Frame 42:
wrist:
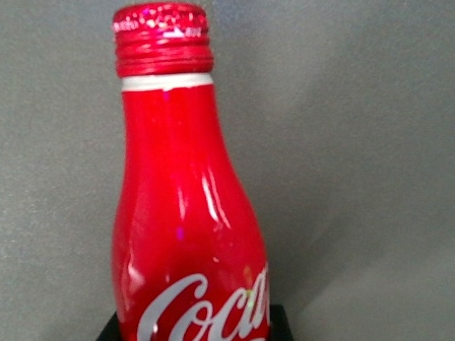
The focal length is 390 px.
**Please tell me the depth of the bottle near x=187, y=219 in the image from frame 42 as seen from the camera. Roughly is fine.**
0.10 m

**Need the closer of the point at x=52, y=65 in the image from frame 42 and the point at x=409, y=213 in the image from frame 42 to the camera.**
the point at x=52, y=65 in the image from frame 42

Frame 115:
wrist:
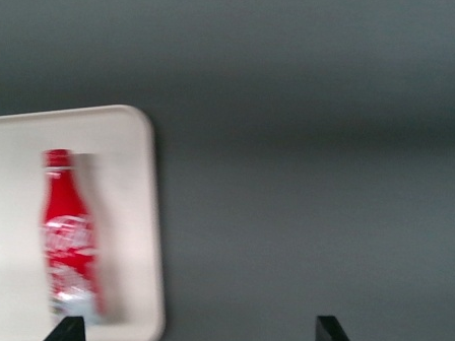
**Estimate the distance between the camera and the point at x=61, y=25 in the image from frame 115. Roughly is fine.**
0.45 m

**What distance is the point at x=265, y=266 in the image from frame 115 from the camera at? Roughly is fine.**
0.42 m

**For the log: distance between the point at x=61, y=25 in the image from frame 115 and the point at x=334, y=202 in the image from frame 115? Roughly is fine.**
0.36 m

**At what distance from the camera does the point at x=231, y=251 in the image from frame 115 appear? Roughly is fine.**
0.42 m

